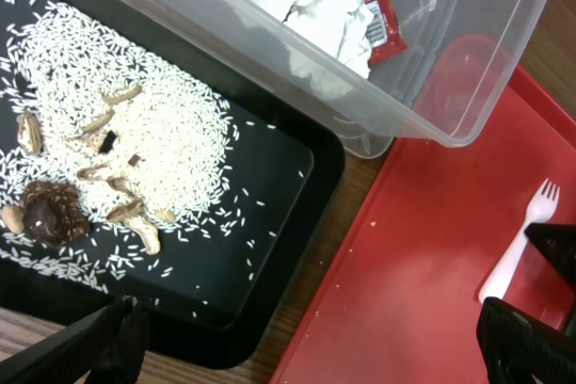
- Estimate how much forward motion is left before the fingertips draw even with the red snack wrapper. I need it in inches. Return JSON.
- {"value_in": 9.5}
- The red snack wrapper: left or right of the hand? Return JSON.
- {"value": "right"}
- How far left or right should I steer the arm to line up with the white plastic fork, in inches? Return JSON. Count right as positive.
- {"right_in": 10.0}
